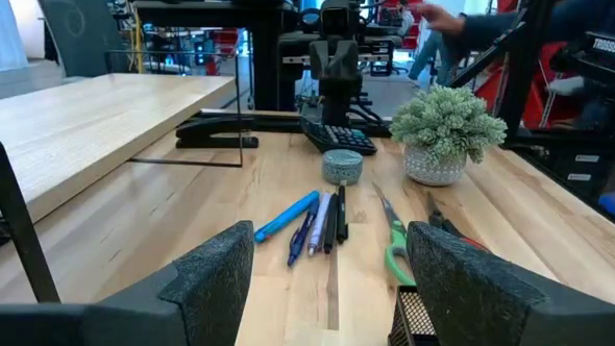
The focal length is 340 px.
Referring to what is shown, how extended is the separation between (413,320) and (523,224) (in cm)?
26.2

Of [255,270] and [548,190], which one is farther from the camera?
[548,190]

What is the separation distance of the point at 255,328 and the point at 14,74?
505.8 centimetres

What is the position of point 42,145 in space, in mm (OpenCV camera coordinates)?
(-180, -19, 225)

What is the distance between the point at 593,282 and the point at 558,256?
0.135 feet

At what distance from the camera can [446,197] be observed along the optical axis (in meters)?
0.49

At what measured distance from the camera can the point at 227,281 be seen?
78 millimetres

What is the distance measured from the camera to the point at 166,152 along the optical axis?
0.61 metres

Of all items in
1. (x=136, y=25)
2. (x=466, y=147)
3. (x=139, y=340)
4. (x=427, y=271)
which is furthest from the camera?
(x=136, y=25)

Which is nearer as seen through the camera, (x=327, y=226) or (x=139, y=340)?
(x=139, y=340)

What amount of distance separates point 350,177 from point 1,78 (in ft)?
15.57

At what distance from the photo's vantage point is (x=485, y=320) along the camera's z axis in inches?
2.71

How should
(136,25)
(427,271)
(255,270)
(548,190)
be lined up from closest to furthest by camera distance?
(427,271), (255,270), (548,190), (136,25)

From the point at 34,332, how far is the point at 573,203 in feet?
2.03

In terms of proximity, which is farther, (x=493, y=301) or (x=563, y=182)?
(x=563, y=182)

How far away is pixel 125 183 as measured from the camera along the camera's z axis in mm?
496

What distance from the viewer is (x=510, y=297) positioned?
62 millimetres

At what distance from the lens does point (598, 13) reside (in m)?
0.85

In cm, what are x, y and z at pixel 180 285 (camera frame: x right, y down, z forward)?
(-2.4, 2.1, 6.3)

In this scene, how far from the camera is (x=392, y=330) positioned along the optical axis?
259 millimetres

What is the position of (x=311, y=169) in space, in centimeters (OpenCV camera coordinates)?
(0.6, -0.6, 56.8)

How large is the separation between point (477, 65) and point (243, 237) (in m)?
0.74

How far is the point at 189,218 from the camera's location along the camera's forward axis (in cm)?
41.8
